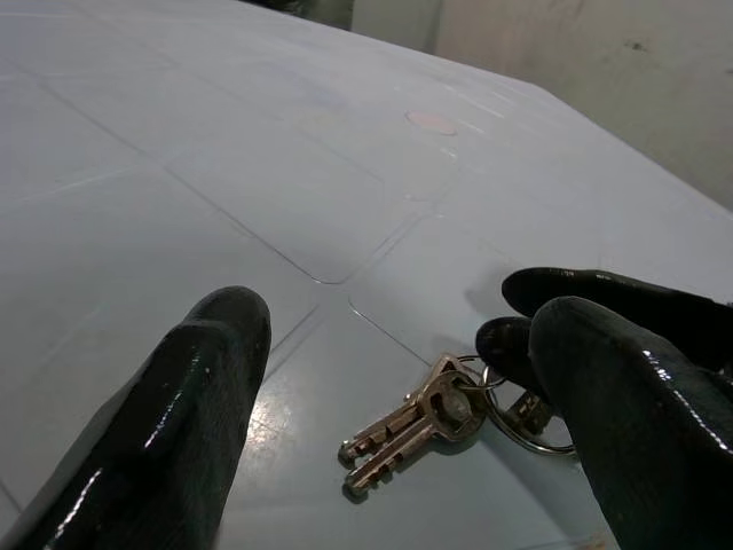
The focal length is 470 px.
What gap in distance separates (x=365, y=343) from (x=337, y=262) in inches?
1.91

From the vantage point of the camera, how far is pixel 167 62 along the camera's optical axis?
353mm

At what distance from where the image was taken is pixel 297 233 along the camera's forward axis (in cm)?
20.8

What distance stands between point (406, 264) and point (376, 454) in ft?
0.343

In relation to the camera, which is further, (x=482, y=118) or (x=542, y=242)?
(x=482, y=118)

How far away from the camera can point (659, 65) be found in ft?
2.992

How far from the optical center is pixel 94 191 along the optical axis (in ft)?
0.615

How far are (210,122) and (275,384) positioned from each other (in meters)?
0.205

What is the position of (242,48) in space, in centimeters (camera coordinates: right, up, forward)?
(-13.1, 22.2, 45.6)

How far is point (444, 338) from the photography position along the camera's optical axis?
0.582 ft

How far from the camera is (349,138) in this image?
333mm

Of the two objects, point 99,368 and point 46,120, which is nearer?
point 99,368

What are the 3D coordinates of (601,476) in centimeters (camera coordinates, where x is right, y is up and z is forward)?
(3.8, -3.4, 7.6)

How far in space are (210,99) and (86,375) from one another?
24.6cm

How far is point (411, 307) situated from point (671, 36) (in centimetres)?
102.1

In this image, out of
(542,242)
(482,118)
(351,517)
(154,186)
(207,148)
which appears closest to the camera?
(351,517)

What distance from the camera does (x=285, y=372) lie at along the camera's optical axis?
0.140 metres

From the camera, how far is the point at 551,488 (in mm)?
134

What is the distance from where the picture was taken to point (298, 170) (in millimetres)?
262

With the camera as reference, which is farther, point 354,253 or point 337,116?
point 337,116

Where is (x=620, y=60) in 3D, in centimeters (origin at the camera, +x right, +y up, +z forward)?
(52.2, 45.1, 97.9)

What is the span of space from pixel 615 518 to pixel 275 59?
0.478 meters

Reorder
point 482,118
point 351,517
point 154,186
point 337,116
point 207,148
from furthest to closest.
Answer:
point 482,118 > point 337,116 > point 207,148 > point 154,186 > point 351,517
